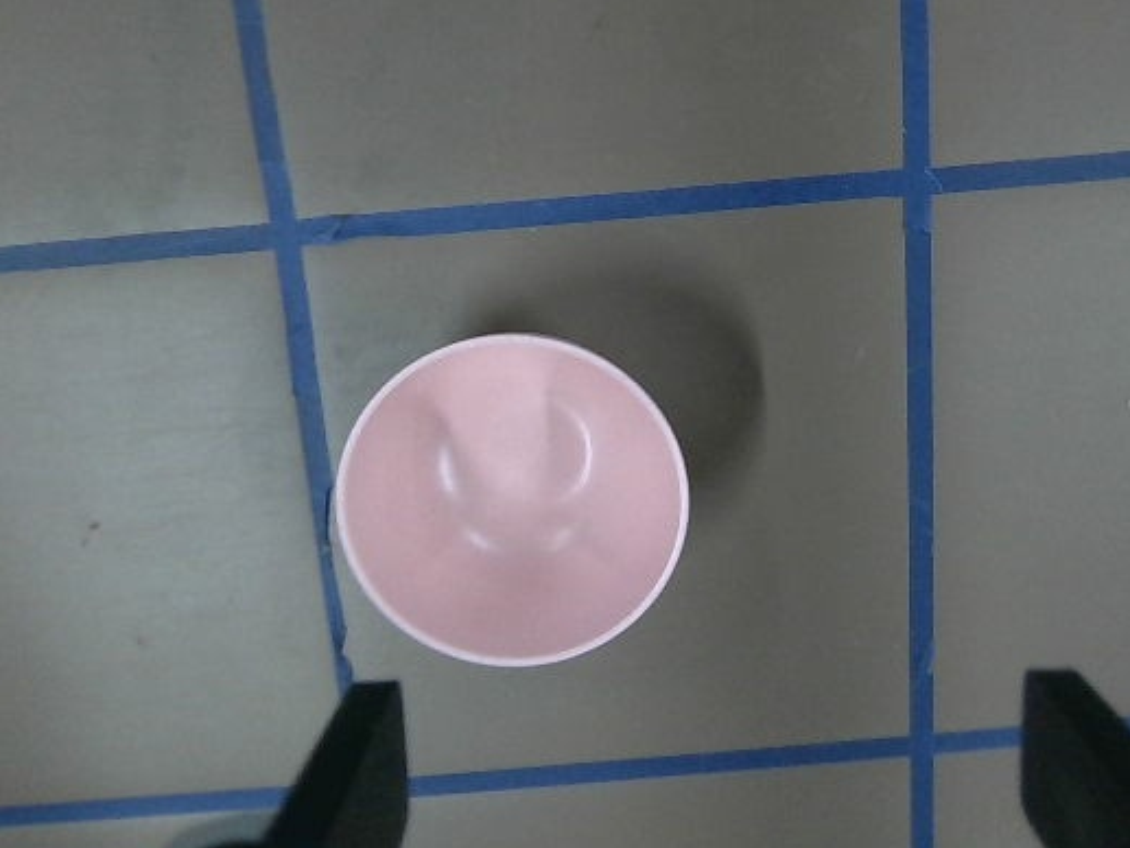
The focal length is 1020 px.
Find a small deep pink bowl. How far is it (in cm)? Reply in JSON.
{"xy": [512, 495], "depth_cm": 39.5}
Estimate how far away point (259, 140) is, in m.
0.366
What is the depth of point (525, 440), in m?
0.391
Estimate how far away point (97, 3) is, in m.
0.354
